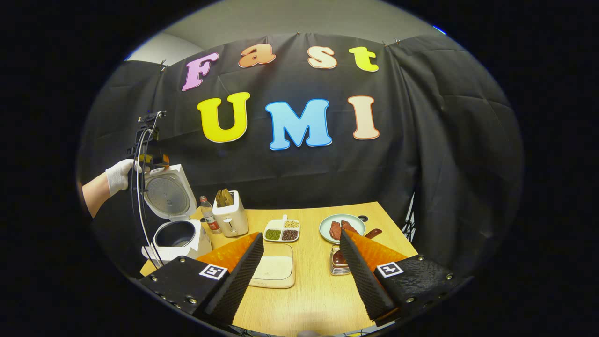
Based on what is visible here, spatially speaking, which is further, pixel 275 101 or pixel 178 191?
pixel 275 101

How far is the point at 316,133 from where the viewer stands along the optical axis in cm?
81.0

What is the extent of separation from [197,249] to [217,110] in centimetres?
79.4

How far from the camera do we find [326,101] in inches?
29.93

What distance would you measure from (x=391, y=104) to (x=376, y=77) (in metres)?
0.228

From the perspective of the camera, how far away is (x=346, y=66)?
0.702 m

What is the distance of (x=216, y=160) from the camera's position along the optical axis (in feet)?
2.617

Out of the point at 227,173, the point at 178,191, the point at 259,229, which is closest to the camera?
the point at 178,191

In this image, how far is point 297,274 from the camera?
383 mm

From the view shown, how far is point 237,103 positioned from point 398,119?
0.990 meters

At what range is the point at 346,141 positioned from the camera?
0.821m

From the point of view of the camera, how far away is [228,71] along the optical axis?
25.33 inches

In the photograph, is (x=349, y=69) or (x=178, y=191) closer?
(x=178, y=191)

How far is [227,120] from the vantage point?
739 mm

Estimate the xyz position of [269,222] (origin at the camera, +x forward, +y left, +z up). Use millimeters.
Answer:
(675, 150, -274)

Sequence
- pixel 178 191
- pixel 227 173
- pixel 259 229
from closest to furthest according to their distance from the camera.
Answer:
pixel 178 191 → pixel 259 229 → pixel 227 173

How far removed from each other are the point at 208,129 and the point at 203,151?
6.20 inches

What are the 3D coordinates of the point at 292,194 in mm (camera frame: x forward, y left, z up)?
(894, 50, -150)

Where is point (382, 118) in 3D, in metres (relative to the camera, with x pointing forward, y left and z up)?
(0.785, -0.507, 0.374)

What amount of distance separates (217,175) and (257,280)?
28.25 inches

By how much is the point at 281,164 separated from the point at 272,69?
654 mm

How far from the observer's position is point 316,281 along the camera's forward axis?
35.1 cm

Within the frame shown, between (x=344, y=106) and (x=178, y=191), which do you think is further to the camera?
(x=344, y=106)
